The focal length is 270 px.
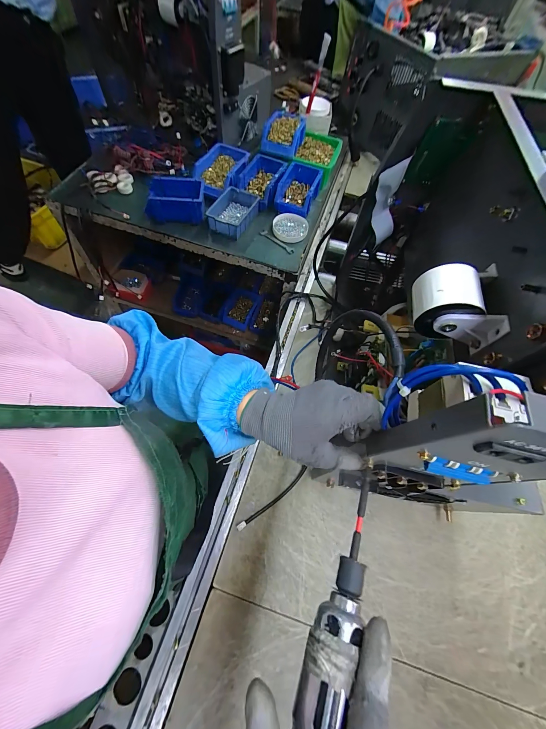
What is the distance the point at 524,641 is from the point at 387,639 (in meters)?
0.468

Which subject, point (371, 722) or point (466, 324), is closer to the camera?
point (371, 722)

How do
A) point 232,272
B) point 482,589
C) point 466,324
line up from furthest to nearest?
1. point 232,272
2. point 482,589
3. point 466,324

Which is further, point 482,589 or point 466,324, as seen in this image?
point 482,589

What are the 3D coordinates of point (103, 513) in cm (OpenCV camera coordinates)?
(-12.4, 10.9, 19.7)

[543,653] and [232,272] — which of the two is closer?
[543,653]

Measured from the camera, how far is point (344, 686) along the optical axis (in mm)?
176

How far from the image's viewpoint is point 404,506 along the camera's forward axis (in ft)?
1.647

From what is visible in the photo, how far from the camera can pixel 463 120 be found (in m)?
0.376

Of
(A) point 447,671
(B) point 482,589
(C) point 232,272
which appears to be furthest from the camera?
(C) point 232,272

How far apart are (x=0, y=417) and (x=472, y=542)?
674mm

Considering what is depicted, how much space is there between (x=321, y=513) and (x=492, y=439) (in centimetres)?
41.3

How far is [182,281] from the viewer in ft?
3.846

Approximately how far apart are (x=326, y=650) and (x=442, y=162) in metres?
0.628

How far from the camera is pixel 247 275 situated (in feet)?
3.843

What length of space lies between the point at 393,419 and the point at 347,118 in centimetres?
133.8

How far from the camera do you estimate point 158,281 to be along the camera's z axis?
1.218 metres

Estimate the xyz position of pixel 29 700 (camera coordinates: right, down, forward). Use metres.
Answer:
(-0.130, 0.178, 0.143)

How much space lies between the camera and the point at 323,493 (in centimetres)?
50.8

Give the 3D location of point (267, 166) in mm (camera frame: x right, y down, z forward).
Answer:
(-17, -636, 866)

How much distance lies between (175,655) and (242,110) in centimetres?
131.8

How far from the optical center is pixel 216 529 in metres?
0.469

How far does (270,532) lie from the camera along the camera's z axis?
474 millimetres
